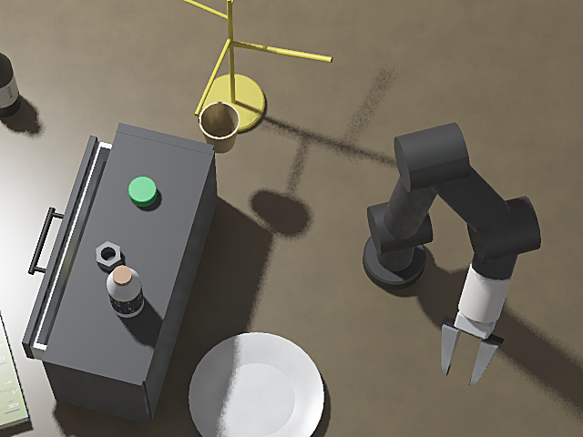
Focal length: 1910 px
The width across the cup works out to 0.2 feet.
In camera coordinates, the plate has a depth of 10.7 feet.
